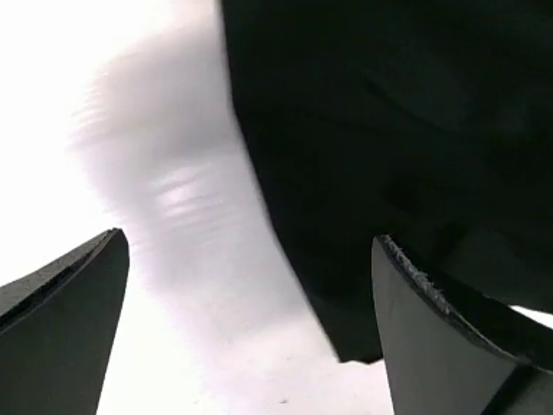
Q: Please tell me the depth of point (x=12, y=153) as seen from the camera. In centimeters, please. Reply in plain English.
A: The z-distance from the camera to point (x=12, y=153) is 23.4 centimeters.
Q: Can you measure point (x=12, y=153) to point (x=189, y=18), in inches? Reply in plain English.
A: The direct distance between point (x=12, y=153) and point (x=189, y=18) works out to 3.7 inches.
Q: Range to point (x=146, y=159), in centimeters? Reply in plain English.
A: Measured from the camera, point (x=146, y=159) is 25.0 centimeters away.
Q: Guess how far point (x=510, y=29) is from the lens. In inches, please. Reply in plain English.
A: The range from the camera to point (x=510, y=29) is 10.8 inches.
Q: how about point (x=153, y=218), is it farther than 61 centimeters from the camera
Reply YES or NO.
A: NO
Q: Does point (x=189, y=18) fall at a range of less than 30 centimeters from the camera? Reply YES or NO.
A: YES
